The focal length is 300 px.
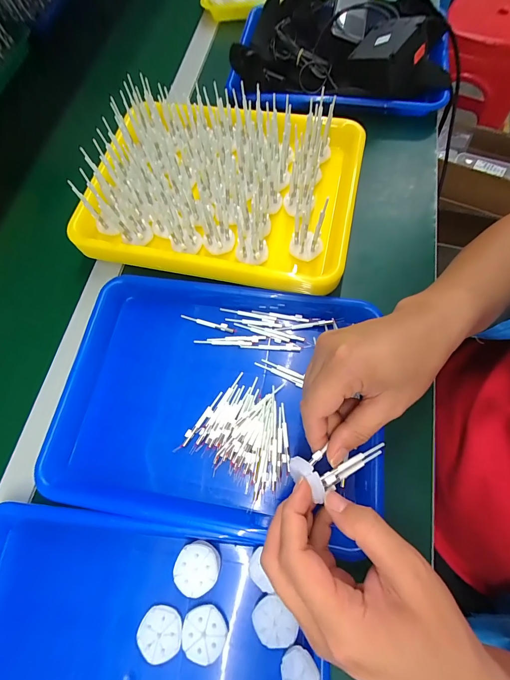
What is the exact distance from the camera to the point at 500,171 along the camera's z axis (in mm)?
751

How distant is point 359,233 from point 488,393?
9.69 inches

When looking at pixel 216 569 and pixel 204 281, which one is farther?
pixel 204 281

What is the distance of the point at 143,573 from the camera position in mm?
294

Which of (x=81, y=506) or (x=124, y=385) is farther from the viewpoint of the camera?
(x=124, y=385)

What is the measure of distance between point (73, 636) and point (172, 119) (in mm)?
558

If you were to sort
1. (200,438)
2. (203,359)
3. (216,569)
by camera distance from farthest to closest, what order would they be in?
(203,359)
(200,438)
(216,569)

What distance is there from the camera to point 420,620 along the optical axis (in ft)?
0.582

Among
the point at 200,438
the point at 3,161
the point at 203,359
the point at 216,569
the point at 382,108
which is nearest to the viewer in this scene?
the point at 216,569

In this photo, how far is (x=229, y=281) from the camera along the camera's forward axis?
14.22 inches

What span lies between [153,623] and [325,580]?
0.603 feet

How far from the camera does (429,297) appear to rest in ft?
0.887

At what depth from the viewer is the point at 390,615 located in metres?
0.177

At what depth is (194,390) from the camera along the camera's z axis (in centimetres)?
34.6

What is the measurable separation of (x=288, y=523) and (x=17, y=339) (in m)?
0.808

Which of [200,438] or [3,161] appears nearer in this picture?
[200,438]

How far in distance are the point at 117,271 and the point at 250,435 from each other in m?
0.277

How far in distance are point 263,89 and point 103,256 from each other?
35.7 cm

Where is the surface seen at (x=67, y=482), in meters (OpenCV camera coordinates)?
(-0.184, 0.139, 0.298)

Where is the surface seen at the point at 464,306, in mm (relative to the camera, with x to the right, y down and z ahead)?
(175, -28, 253)

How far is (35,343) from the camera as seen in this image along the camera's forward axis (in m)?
0.762

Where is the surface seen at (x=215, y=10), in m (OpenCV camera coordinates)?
(-0.070, -0.590, 0.545)

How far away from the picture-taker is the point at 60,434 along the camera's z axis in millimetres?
315
